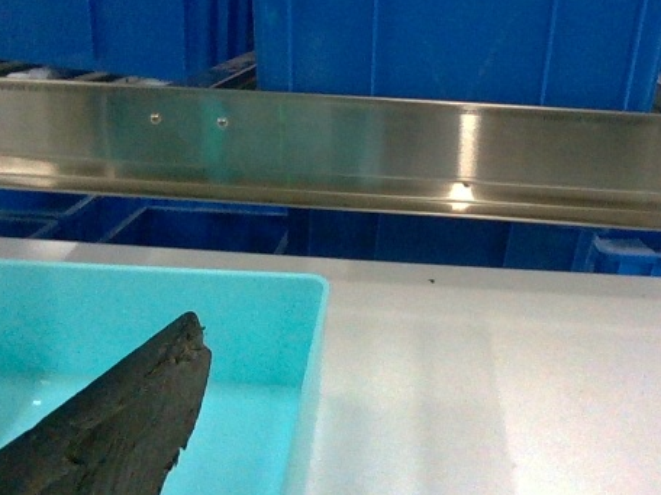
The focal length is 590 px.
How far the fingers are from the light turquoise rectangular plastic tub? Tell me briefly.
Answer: My estimate: 43.5 cm.
